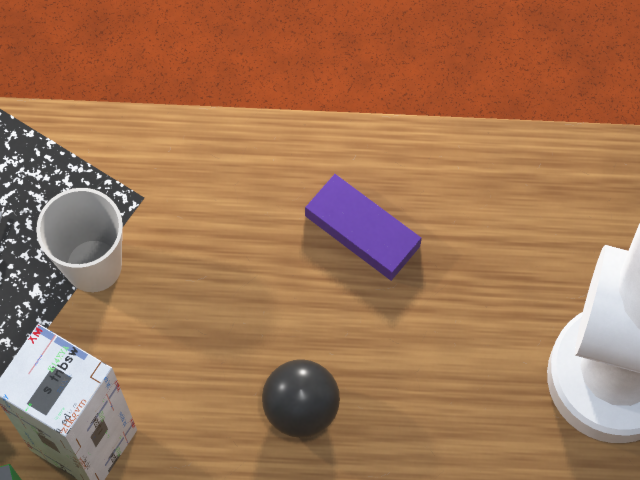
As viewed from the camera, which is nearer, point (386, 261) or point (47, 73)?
point (386, 261)

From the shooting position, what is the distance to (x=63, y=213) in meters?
1.437

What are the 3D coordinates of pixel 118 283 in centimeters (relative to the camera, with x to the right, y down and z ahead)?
(-18.1, 3.9, 148.5)

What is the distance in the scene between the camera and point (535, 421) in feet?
4.725

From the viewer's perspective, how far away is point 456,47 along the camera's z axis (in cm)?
259.5

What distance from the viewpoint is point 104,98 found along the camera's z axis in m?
2.562

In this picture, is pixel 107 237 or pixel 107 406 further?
pixel 107 237

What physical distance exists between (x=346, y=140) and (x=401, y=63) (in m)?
1.069

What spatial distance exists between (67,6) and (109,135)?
1.135 metres

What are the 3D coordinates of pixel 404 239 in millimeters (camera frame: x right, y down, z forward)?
(76, 0, 1477)

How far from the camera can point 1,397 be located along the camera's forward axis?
4.108ft

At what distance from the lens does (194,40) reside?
8.527 ft

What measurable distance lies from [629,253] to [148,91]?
144.7 centimetres

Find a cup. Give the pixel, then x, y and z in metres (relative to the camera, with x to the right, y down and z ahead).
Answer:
(83, 237), at (-0.213, -0.002, 1.487)

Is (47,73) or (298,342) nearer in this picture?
(298,342)

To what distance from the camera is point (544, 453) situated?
4.691 feet

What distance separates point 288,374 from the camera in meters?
1.390

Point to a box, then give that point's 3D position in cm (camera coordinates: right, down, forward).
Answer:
(66,406), at (-19.2, 12.6, 124.9)

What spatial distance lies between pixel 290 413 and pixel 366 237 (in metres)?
0.188
